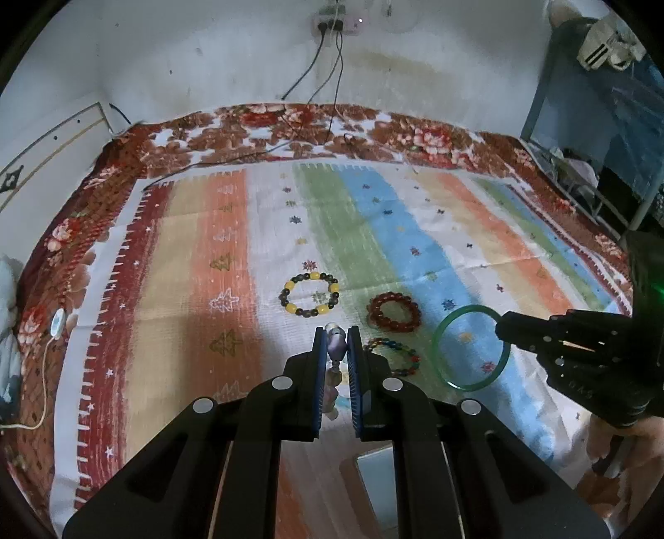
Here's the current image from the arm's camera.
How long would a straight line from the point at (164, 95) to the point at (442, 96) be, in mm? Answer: 1203 millimetres.
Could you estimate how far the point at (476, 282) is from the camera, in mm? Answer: 408 millimetres.
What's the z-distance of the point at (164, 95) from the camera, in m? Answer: 0.648 metres.
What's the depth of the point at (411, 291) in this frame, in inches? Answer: 14.9 inches.
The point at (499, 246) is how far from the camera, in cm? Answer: 50.4 centimetres.
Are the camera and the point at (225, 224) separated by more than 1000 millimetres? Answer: Nope.
